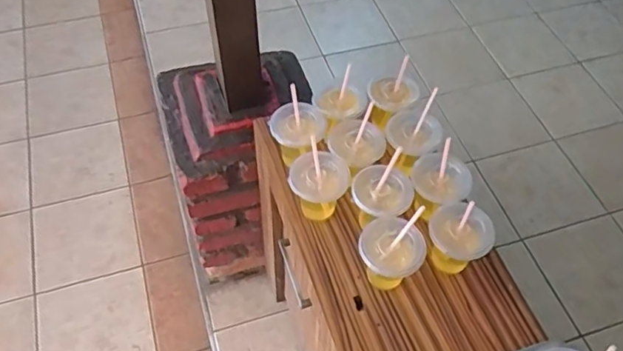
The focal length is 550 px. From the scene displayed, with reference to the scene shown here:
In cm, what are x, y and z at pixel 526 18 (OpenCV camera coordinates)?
(80.2, -58.3, 206.3)

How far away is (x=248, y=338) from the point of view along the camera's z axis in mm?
1381

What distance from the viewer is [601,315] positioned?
1.42m

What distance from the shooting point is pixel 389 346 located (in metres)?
0.79

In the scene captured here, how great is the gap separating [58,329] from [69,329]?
0.101 ft

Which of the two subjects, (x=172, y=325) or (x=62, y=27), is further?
(x=62, y=27)

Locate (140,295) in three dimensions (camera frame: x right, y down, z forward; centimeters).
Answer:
(-47.4, 33.3, 154.9)

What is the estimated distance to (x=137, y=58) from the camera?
81.27 inches

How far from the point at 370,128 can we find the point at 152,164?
116.6 centimetres

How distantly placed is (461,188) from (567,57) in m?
1.40

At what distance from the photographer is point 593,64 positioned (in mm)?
1961

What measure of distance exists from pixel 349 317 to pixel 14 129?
1.49m

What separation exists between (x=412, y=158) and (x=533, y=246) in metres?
0.82

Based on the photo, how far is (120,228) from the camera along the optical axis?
1664mm

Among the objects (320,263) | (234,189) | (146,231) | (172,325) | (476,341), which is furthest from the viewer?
(146,231)

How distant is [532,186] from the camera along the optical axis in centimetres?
165.4

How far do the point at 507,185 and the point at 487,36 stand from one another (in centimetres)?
66.5

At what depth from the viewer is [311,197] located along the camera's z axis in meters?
0.84

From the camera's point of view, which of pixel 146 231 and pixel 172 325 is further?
pixel 146 231

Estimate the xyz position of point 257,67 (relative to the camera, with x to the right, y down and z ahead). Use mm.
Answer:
(-108, -214, 1107)

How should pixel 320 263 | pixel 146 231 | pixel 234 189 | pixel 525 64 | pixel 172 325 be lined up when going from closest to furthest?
pixel 320 263 < pixel 234 189 < pixel 172 325 < pixel 146 231 < pixel 525 64

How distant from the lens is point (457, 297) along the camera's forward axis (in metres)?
0.82

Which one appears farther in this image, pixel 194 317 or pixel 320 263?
pixel 194 317
